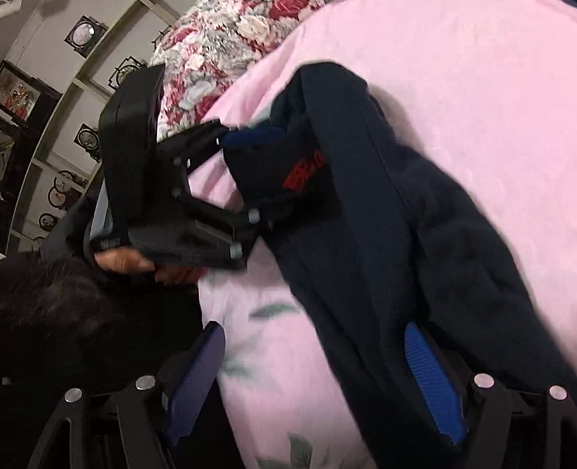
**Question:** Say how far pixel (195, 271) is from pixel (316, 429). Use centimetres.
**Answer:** Approximately 17.2 cm

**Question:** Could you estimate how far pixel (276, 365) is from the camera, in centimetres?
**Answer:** Approximately 16.7 cm

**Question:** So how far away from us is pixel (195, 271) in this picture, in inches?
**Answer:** Approximately 9.8 in

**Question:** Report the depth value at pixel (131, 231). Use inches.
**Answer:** Approximately 6.4 in

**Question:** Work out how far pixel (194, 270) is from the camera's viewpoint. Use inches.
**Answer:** Approximately 9.8 in

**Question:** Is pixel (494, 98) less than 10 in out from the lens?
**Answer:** Yes

